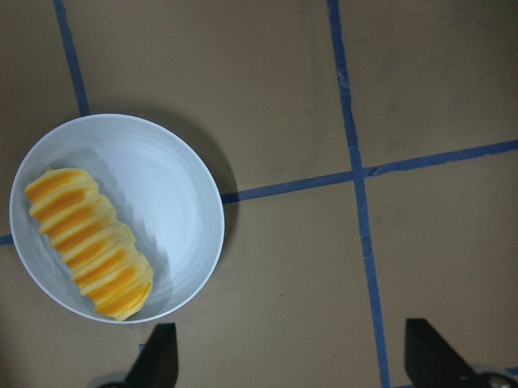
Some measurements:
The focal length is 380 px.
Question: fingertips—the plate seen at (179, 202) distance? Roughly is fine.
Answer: 9 in.

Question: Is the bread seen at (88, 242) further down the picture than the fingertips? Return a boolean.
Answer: False.

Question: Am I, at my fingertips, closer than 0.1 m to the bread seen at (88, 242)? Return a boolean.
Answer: False

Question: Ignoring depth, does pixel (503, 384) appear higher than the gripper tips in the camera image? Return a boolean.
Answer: False.

